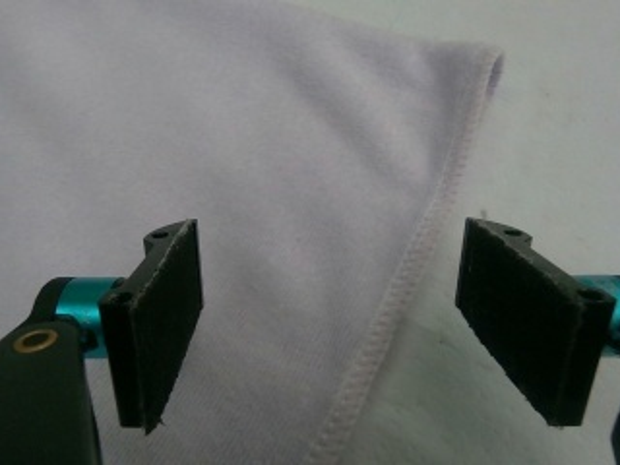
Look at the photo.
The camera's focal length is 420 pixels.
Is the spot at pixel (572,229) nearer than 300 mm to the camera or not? yes
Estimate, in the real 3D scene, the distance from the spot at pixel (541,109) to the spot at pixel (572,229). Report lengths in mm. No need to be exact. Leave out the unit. 46
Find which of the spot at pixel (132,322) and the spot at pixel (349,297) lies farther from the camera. spot at pixel (349,297)
